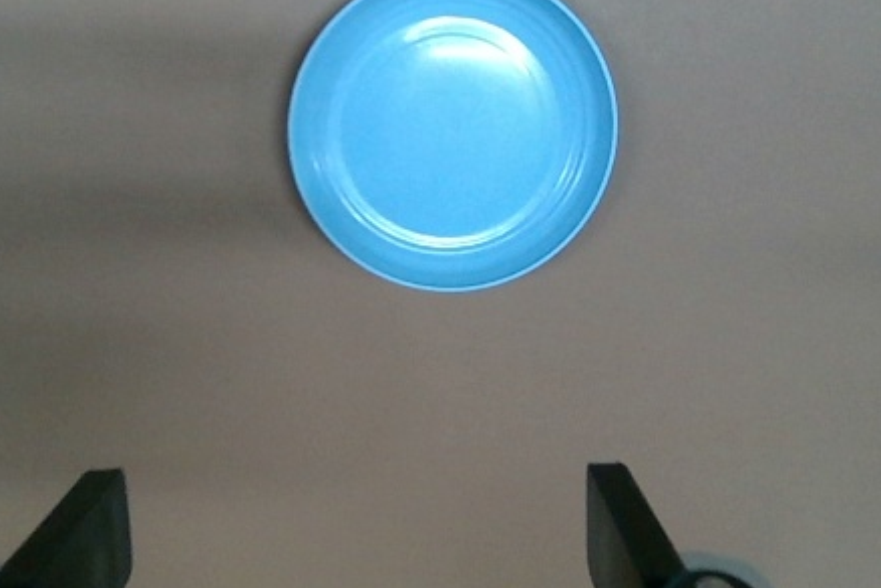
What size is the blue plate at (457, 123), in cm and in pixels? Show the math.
True size ≈ 19.6 cm
Edges: (336, 244), (569, 10)
Size in pixels = √((569 - 336)² + (244 - 10)²) = 330 px
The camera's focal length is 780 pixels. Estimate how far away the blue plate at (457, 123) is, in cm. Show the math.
Distance from the camera = focal length · true size / size in pixels = 780 · 19.6 / 330 = 46.3 cm
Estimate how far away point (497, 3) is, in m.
0.46
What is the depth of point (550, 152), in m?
0.49
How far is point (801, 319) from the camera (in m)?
0.53
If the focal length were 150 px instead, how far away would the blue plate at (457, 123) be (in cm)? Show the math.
Distance from the camera = focal length · true size / size in pixels = 150 · 19.6 / 330 = 8.9 cm
